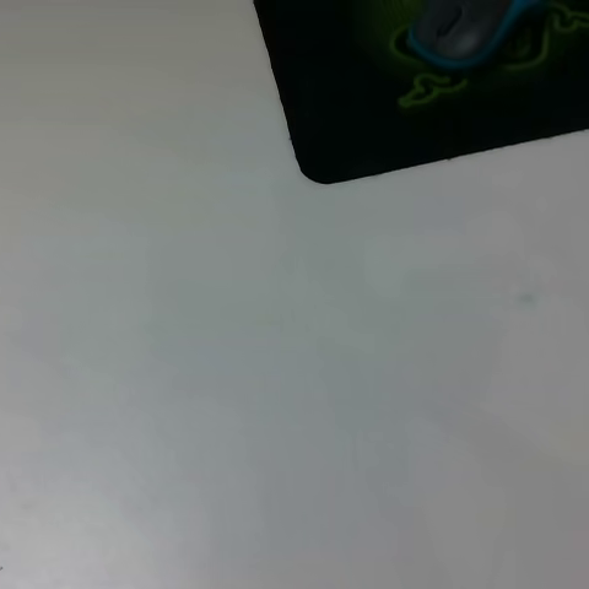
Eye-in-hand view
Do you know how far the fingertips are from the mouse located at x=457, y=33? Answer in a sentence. That's about 421 mm.
